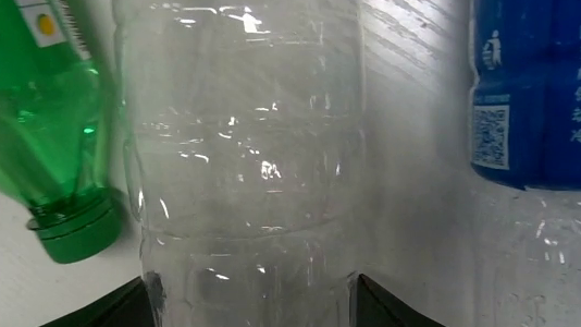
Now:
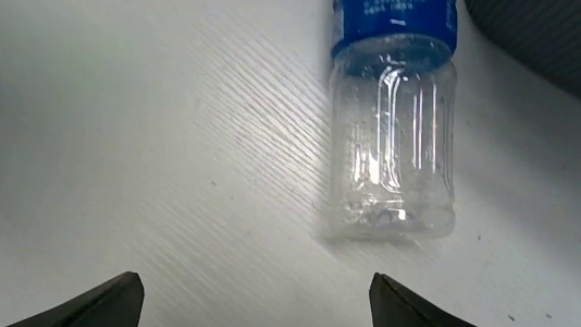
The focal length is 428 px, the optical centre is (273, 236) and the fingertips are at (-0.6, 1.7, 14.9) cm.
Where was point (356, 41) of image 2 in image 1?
[543, 188]
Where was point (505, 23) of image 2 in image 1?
out of view
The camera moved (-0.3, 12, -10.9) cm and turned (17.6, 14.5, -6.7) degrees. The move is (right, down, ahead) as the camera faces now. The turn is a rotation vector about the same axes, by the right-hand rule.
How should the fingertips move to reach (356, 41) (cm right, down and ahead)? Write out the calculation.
Match in image 1: (543, 188)
Lens distortion: small
Corrected for the turn = (543, 188) rotated by (-17.6, -14.5, 6.7) degrees = (410, 342)
Shift in y = 342 - 41 = 301 px
Pixels from centre = 342 - 236 = 106 px
Depth = (focal length * move down - pixels from centre * move ahead) / shift = (428 * 12 - 106 * (-10.9)) / 301 = (5136 - (-1155.4)) / 301 = 6291.4 / 301 = 20.9 cm
Right of the camera = (x - centre x) * depth / focal length = (356 - 273) * 20.9 / 428 = 4.1 cm
Down from the camera = (y - centre y) * depth / focal length = (41 - 236) * 20.9 / 428 = -9.5 cm
From the fingertips = (right, down, depth) - fingertips = (4.1, -9.5, 20.9) - (-0.6, 1.7, 14.9) = (4.7, -11.2, 6.0) cm
Would closing now pinch that exact spot? no
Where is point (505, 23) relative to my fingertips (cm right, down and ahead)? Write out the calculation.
Match in image 1: out of view, so can't triangulate
Depth: about 23.4 cm
Right of the camera: about 12.9 cm
Down from the camera: about -11.8 cm
From the fingertips = (right, down, depth) - fingertips = (12.9, -11.8, 23.4) - (-0.6, 1.7, 14.9) = (13.5, -13.5, 8.5) cm
Would closing now pinch that exact spot? no
